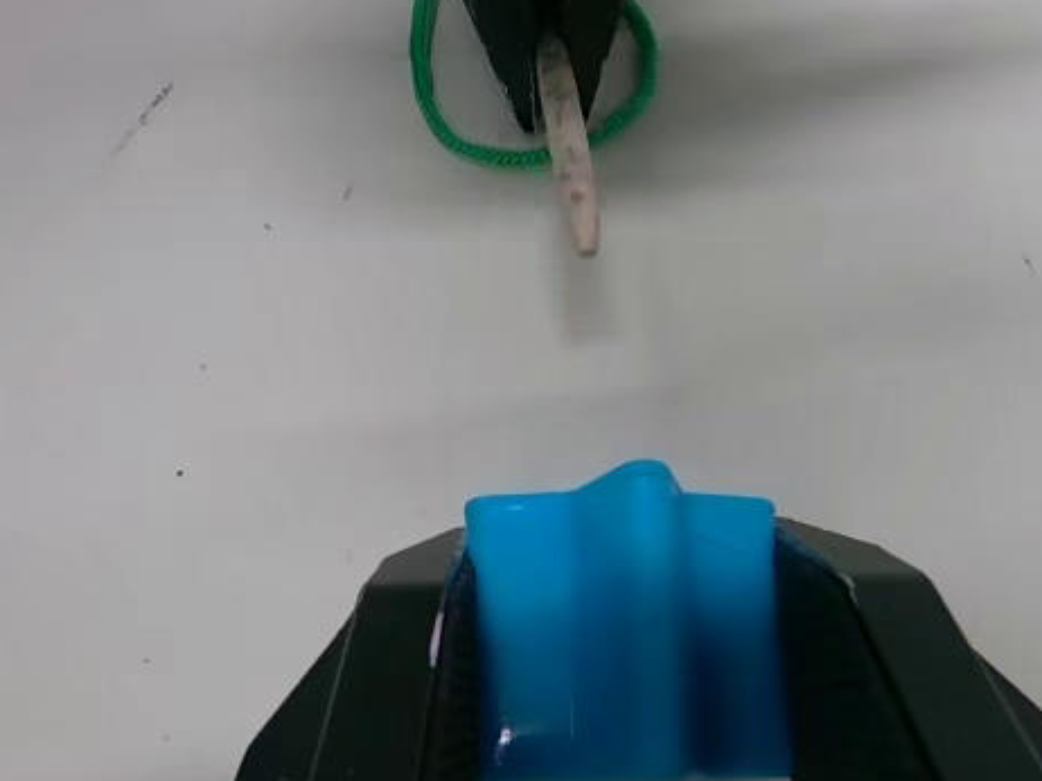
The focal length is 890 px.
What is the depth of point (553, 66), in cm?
12.2
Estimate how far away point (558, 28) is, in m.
0.12
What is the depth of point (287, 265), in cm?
12.6
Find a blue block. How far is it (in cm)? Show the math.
Location: (630, 621)
Opposite edges: (481, 632), (774, 615)
Size in the image = sqrt((774 - 481)^2 + (632 - 615)^2) = 293 px
Actual size: about 2.8 cm
Depth = focal length * actual size / size in the image = 890 * 2.8 / 293 = 8.5 cm
